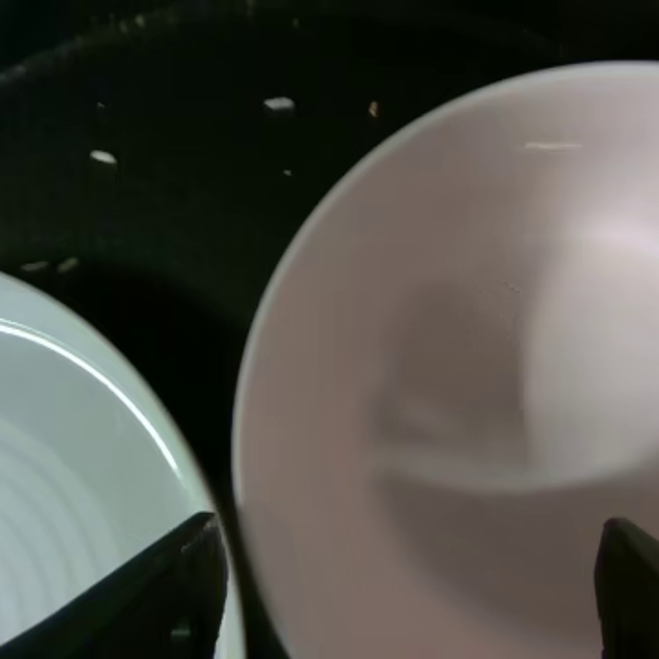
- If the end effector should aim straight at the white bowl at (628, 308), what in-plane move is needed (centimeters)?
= 5.2 right, 1.9 up
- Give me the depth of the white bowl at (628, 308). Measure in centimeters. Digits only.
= 13.6
